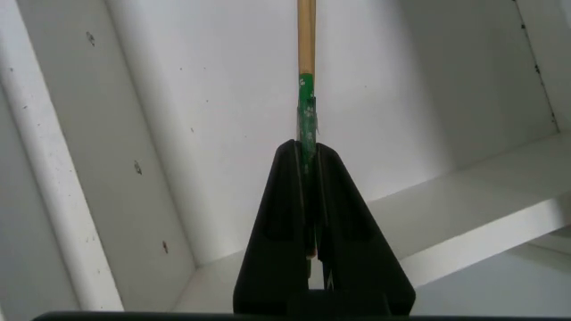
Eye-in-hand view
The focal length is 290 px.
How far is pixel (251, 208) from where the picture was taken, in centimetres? 27.9 cm
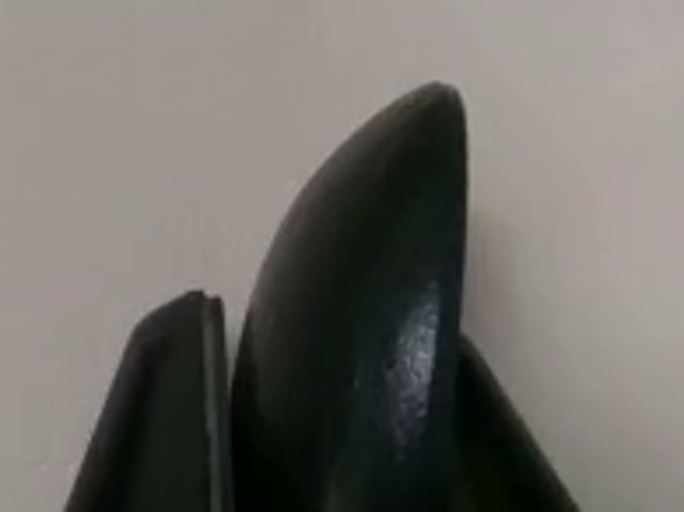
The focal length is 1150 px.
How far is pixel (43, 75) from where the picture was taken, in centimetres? 18.3 cm
